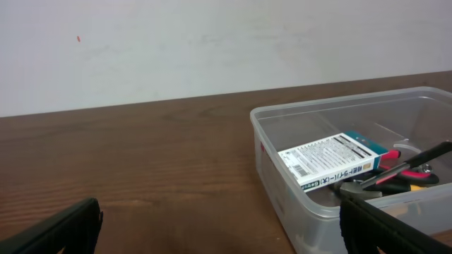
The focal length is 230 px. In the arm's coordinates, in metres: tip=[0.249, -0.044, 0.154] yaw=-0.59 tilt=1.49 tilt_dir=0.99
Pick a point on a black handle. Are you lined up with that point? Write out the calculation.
Black handle: at (421, 159)
Going straight down, the gripper lands: below the picture
Error right in the picture ≈ 0.255 m
Error up in the picture ≈ 0.177 m
Picture right, in the arm's axes = (cos(yaw), sin(yaw)) = (cos(-0.59), sin(-0.59)) = (0.831, -0.556)
Picture up, in the arm's axes = (-sin(yaw), cos(yaw)) = (0.556, 0.831)
Move = error right * picture right + error up * picture up = 0.255 * (0.831, -0.556) + 0.177 * (0.556, 0.831) = (0.310, 0.005) m
Goal = tip + move = (0.249, -0.044) + (0.310, 0.005) = (0.559, -0.039) m
Length of the move = sqrt(0.310^2 + 0.005^2) = 0.310 m
Lined up (within 0.02 m)? 0.310 >= 0.02, so no
